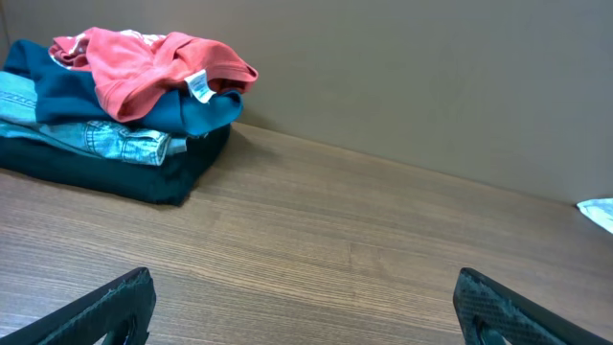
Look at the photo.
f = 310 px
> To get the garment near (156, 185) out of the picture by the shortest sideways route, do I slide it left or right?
left
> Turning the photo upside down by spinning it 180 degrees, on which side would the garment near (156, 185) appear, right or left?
right
